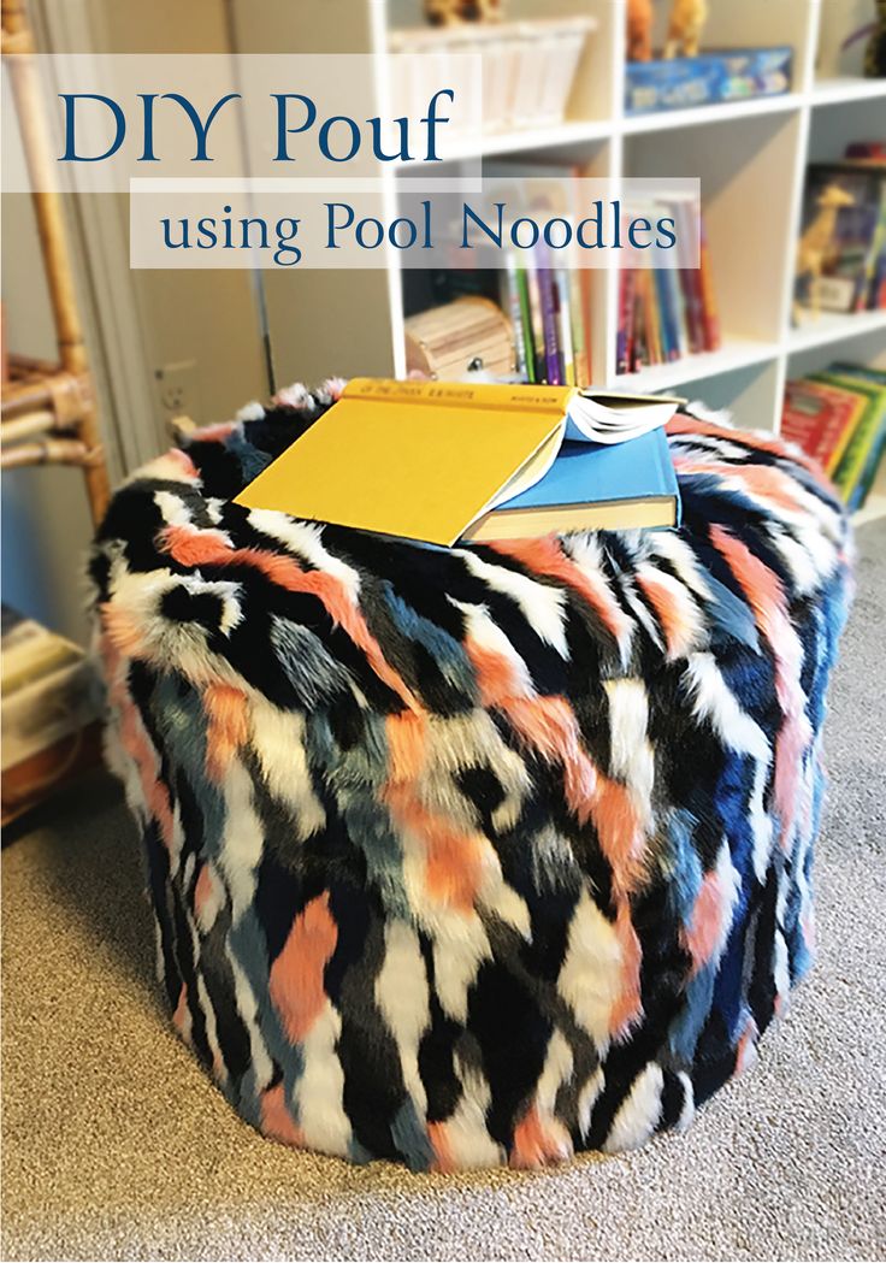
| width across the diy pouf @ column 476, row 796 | 0.452 m. |
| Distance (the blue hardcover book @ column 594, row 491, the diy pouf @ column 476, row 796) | 0.224 m. |
